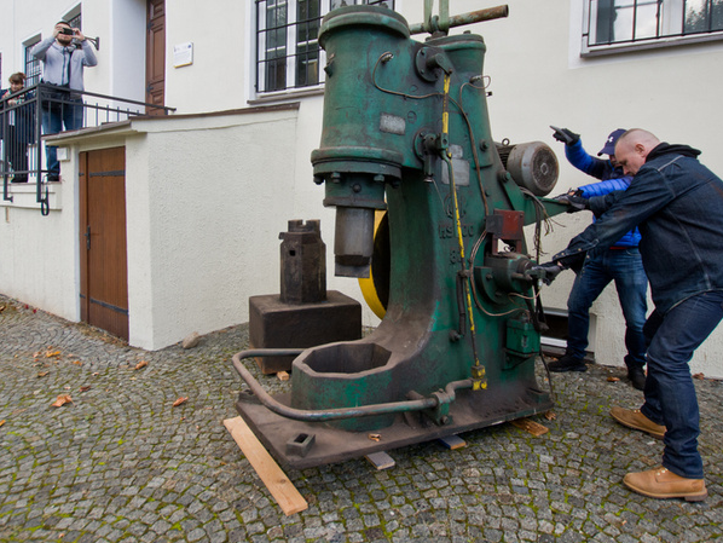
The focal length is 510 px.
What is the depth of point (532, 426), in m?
3.004
